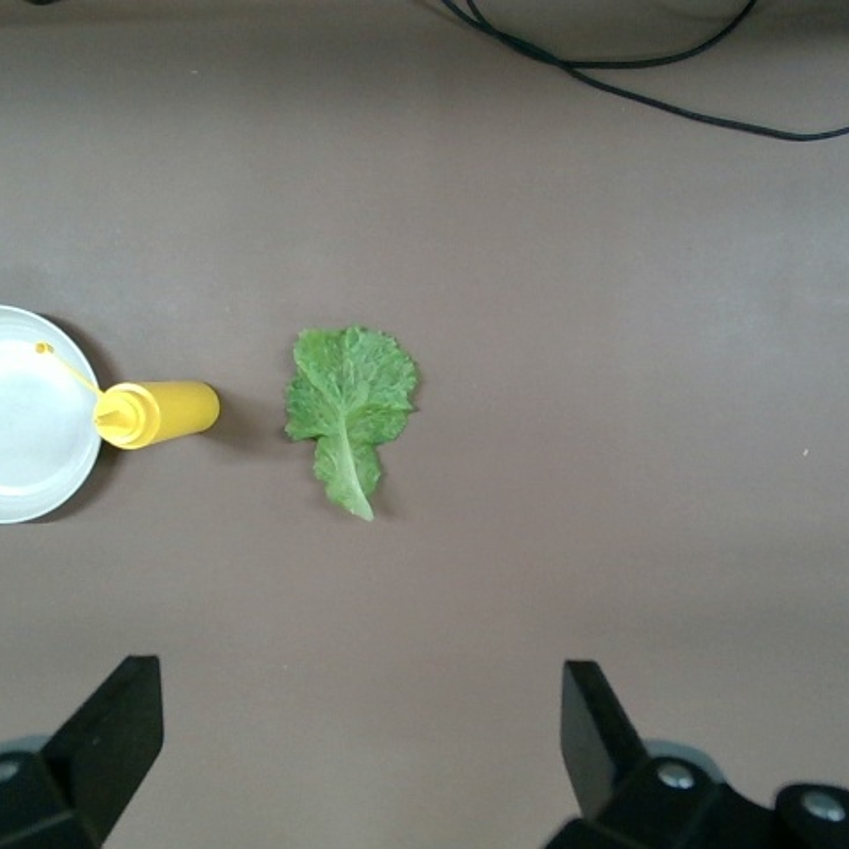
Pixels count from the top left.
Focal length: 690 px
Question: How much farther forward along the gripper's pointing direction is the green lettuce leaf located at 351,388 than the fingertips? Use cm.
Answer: It's 44.6 cm.

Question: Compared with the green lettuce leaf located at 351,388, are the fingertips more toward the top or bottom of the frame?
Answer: The fingertips are closer to the bottom edge than the green lettuce leaf located at 351,388.

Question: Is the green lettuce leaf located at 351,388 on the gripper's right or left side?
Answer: Left, judging by the image.

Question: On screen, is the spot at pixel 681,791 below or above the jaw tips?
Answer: In the image, the spot at pixel 681,791 is below the jaw tips.

